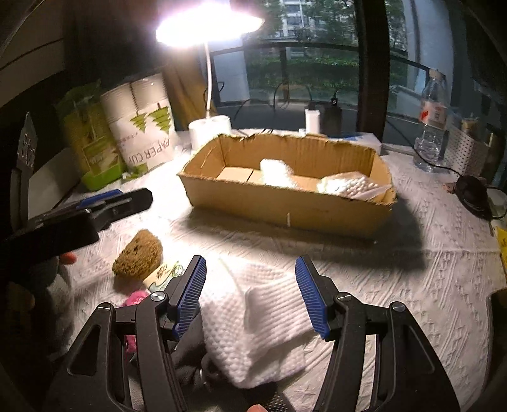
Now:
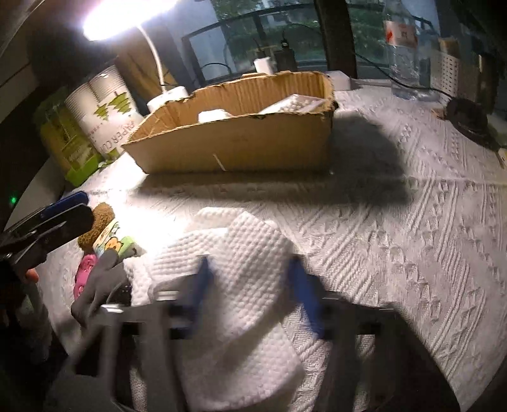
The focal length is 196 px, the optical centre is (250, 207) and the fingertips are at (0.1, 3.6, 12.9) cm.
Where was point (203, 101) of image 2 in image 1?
[261, 146]
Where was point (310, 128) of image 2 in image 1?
[378, 214]
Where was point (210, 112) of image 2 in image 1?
[271, 161]
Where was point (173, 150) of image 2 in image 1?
[237, 197]
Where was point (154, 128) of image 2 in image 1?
[205, 161]
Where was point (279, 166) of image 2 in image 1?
[338, 232]
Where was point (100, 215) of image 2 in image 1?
[150, 247]
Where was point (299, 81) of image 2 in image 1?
[355, 153]
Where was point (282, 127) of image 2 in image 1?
[359, 210]
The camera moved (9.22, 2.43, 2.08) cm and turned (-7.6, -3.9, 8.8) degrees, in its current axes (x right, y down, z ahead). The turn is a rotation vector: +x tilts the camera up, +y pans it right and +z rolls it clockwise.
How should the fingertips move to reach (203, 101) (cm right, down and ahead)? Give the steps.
Same point in image 1: (261, 146)
Lens distortion: too large to triangulate
Depth by eye ≈ 26.9 cm
Right of the camera ≈ -7.4 cm
Down from the camera ≈ -16.6 cm
Offset = (right, down, depth) − fingertips = (-7.4, -16.6, 26.9) − (0.1, 3.6, 12.9) = (-7.5, -20.2, 14.0) cm
Between the fingers? no
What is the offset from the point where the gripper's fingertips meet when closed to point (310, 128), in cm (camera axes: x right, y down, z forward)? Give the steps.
Same point in image 1: (378, 214)
Lens distortion: too large to triangulate
Depth by eye ≈ 13.5 cm
Right of the camera ≈ 4.6 cm
Down from the camera ≈ -6.0 cm
Offset = (right, down, depth) − fingertips = (4.6, -6.0, 13.5) − (0.1, 3.6, 12.9) = (4.5, -9.6, 0.6) cm
Between the fingers? no
